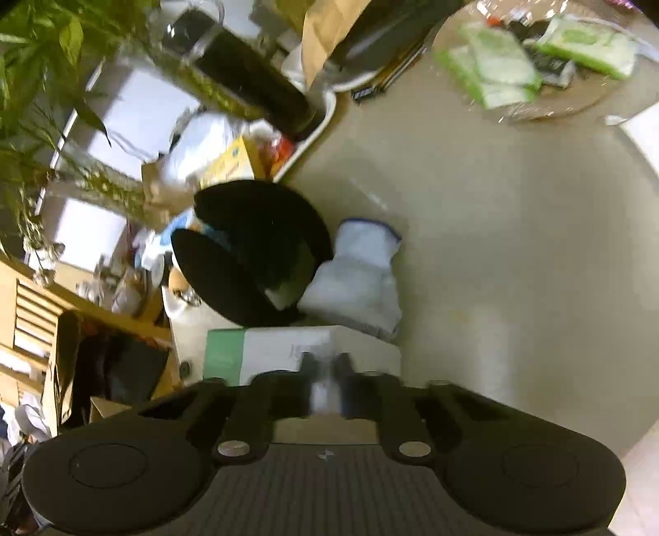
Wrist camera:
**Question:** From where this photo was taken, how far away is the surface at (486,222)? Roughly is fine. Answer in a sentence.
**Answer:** Seen from the camera, the surface at (486,222) lies at a depth of 22 cm.

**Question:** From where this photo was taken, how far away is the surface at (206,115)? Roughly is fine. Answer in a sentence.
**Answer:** Seen from the camera, the surface at (206,115) lies at a depth of 43 cm.

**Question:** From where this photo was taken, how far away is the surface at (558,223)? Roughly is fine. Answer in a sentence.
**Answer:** Seen from the camera, the surface at (558,223) lies at a depth of 18 cm.

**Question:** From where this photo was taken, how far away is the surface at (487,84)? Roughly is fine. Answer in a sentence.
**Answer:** Seen from the camera, the surface at (487,84) lies at a depth of 20 cm.

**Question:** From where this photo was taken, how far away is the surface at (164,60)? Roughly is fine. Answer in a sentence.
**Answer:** Seen from the camera, the surface at (164,60) lies at a depth of 32 cm.

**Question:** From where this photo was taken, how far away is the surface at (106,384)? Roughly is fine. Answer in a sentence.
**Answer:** Seen from the camera, the surface at (106,384) lies at a depth of 54 cm.

